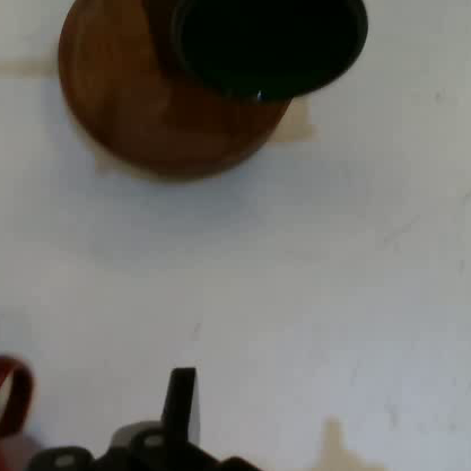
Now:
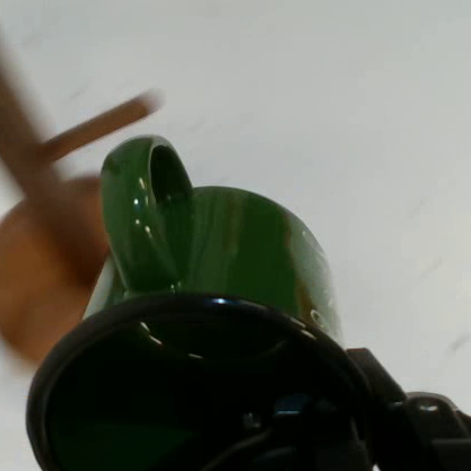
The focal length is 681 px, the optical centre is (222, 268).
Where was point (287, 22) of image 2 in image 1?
out of view
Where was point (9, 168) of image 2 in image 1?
out of view
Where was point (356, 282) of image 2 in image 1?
[445, 67]
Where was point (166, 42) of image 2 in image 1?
out of view
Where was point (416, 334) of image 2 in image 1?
out of view
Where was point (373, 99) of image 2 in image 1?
out of view
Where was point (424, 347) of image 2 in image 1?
out of view
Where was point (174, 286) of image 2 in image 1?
moved
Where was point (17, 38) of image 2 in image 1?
out of view
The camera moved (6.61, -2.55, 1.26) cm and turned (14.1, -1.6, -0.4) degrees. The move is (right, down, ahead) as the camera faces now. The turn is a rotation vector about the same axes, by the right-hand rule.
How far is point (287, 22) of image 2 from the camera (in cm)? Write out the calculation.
In image 1: out of view, so can't triangulate
Estimated depth ≈ 53.4 cm
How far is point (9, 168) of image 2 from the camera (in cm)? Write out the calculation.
In image 1: out of view, so can't triangulate
Estimated depth ≈ 30.2 cm
